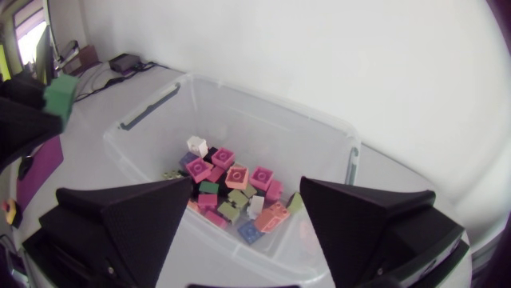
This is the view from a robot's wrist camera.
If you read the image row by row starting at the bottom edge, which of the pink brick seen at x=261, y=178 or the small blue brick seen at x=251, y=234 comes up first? the small blue brick
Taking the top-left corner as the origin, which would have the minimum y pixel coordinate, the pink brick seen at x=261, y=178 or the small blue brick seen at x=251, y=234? the pink brick
